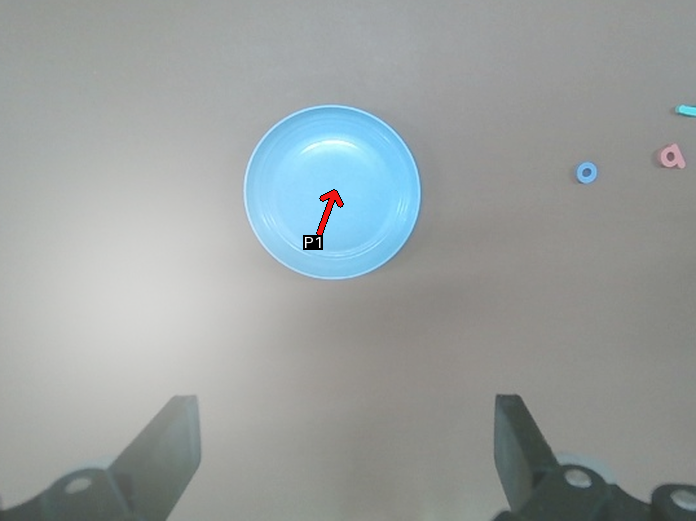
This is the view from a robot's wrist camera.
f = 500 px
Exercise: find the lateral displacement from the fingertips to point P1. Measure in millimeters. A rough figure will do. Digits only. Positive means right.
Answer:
-43
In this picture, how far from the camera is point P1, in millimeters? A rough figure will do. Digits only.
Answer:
576
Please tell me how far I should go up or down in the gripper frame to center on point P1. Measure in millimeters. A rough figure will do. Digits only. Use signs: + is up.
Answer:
54
